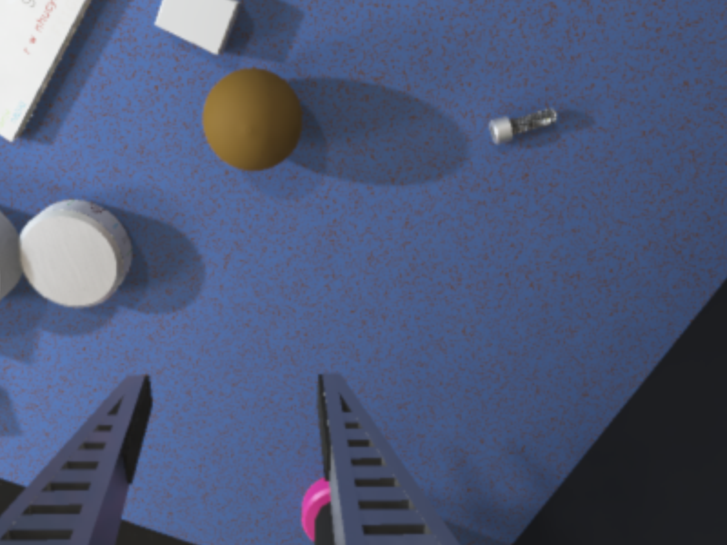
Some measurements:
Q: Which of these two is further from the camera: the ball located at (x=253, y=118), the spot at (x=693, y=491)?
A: The spot at (x=693, y=491), I'd say.
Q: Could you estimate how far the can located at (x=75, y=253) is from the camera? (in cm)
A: Somewhere near 47.2 centimetres.
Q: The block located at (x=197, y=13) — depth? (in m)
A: The block located at (x=197, y=13) sits about 0.423 metres away.
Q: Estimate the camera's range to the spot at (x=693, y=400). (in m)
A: It's 0.535 metres away.
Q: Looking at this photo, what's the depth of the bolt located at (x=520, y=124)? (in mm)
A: I'd estimate 480 millimetres.
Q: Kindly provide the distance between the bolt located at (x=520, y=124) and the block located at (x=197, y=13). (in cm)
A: Approximately 24.5 centimetres.
